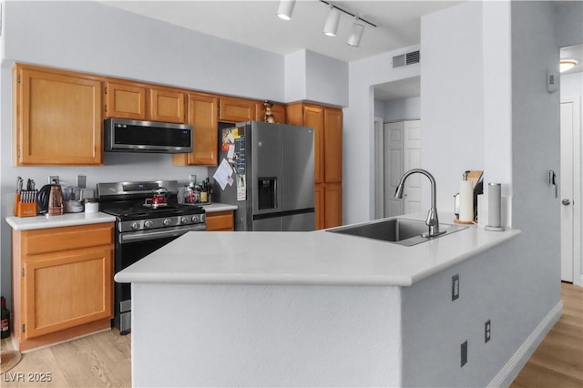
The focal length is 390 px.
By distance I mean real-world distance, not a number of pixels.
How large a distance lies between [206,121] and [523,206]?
9.27ft

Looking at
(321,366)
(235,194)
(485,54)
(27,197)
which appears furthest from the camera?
(235,194)

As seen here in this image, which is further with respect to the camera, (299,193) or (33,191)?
(299,193)

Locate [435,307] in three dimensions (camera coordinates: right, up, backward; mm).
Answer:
(571, -448, -1525)

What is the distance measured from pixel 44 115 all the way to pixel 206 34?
5.44 ft

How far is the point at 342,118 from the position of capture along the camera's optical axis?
16.1ft

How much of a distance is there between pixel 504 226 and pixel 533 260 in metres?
0.57

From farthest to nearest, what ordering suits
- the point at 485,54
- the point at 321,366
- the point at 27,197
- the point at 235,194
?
the point at 235,194
the point at 27,197
the point at 485,54
the point at 321,366

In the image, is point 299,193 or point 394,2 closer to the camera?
point 394,2

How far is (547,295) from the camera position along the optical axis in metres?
2.85

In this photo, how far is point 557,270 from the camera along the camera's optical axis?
304 centimetres

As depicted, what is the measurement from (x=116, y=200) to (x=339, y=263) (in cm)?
273

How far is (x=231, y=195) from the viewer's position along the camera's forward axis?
383cm

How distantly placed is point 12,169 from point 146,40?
4.97 ft

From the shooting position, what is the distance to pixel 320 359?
52.7 inches

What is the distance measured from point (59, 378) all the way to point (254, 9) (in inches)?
118

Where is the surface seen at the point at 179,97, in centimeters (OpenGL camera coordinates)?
(-106, 91, -365)

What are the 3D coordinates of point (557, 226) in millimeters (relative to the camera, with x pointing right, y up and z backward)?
(2102, -255, -3043)

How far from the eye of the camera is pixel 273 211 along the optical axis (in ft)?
12.6

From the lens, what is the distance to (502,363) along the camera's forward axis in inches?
84.6

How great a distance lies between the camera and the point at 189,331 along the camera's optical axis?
4.42ft

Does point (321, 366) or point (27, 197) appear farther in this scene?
point (27, 197)

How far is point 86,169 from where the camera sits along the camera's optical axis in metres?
3.33
